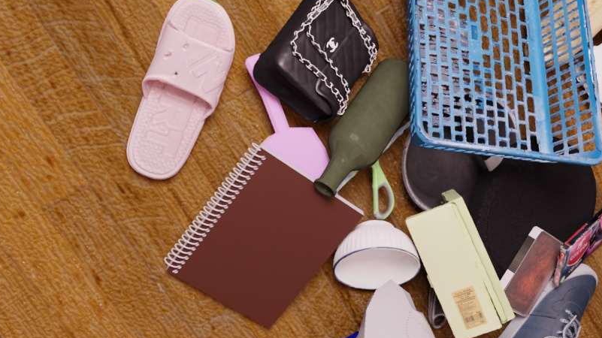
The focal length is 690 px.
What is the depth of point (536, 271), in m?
1.00
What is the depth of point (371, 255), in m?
0.91
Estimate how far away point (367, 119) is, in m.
0.86
